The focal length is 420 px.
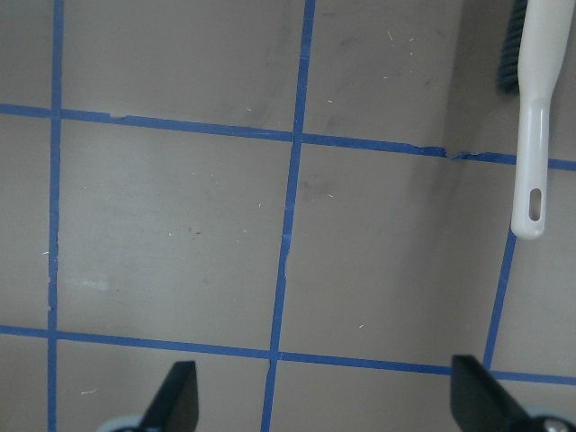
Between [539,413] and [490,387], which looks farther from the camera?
[539,413]

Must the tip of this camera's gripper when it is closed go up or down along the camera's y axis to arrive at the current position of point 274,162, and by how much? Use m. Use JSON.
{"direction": "up", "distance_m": 0.114}

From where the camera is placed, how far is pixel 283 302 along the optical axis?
1.483ft

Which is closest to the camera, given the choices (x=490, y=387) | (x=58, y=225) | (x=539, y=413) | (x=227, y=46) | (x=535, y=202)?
(x=490, y=387)

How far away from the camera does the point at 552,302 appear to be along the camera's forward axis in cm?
45.3

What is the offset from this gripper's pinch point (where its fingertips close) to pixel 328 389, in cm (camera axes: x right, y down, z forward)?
(3.3, 13.5, 30.9)

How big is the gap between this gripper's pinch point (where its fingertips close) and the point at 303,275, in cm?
28.7

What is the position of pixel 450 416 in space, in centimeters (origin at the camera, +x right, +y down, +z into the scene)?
(18.4, 22.7, 47.6)

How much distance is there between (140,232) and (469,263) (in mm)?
349

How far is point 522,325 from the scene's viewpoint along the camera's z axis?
18.00 inches

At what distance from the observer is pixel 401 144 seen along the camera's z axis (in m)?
0.424

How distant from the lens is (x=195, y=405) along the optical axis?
14.4 cm

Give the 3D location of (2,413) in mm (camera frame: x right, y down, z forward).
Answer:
(-328, 224, 474)

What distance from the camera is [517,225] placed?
0.351m

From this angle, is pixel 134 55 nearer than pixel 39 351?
Yes

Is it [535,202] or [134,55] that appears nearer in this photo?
[535,202]

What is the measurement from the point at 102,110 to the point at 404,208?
32.3 centimetres

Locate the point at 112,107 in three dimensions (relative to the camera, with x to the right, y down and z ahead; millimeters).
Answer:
(-177, -110, 417)

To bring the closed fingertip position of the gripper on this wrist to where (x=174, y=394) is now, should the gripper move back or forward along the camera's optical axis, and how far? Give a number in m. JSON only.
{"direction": "back", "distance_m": 0.040}

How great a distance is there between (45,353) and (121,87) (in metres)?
0.302

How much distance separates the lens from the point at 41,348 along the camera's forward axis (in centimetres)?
46.0

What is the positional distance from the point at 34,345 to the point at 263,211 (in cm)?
29.4

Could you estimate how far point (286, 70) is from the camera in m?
0.412

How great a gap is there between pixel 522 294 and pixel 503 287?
0.90 inches

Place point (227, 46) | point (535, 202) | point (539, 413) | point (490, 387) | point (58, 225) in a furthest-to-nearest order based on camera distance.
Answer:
point (539, 413) > point (58, 225) > point (227, 46) > point (535, 202) > point (490, 387)

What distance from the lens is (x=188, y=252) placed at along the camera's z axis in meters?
0.442

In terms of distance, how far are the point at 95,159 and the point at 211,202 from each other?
124mm
